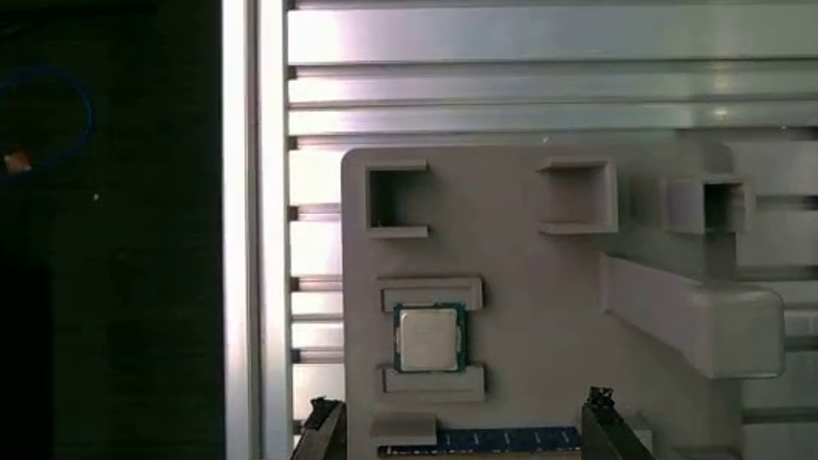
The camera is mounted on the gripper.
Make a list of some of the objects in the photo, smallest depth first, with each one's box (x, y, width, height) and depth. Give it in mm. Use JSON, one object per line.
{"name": "blue RAM stick", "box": [378, 426, 203, 32], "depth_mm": 320}
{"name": "CPU processor chip", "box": [395, 304, 71, 68], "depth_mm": 322}

